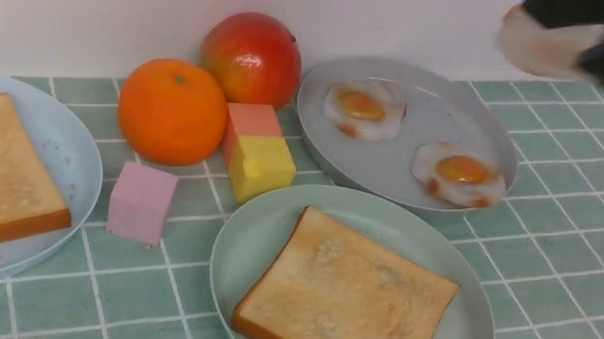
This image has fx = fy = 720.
From the camera's view, a person staring at the fried egg located at column 457, row 173 hears 'look at the yellow block located at column 262, row 169'. Which way do they turn, right or left?
Answer:
left
When the wrist drifts left in the image from above the yellow block located at column 262, row 169, is it going toward or away from the fried egg located at column 457, row 173?
Answer:
away from
If someone viewed this photo upside down, would the red fruit located at column 251, row 59 look lower than the fried egg located at column 457, row 173 to them?
Answer:
yes
